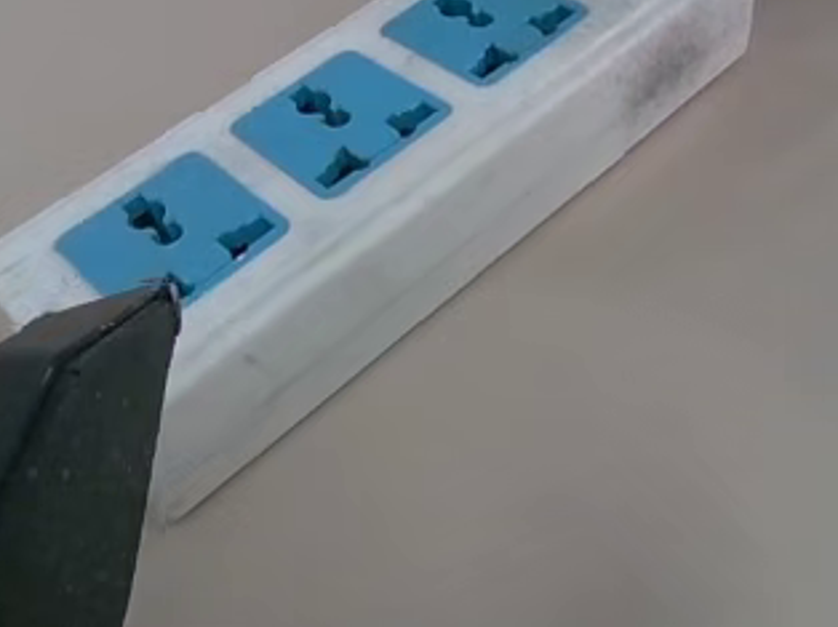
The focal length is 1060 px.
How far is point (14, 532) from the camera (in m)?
0.07
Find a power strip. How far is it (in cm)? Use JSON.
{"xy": [342, 193], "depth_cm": 19.0}
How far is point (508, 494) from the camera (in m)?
0.18
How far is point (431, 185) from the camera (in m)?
0.19
